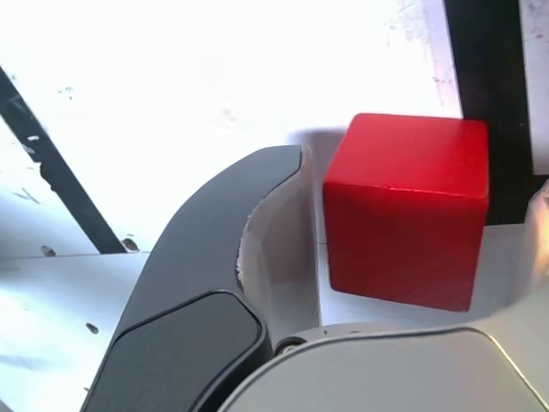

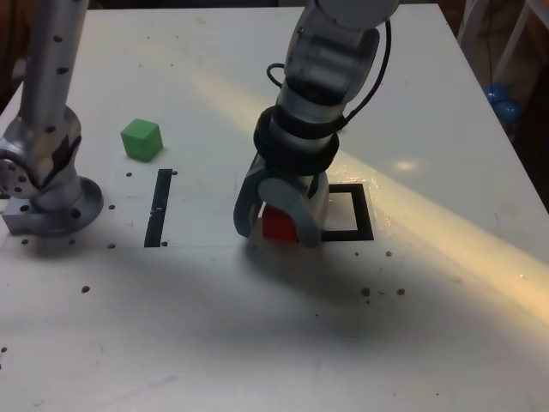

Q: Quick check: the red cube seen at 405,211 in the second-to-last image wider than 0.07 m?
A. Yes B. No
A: B
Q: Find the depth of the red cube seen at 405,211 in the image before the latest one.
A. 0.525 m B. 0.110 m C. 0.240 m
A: B
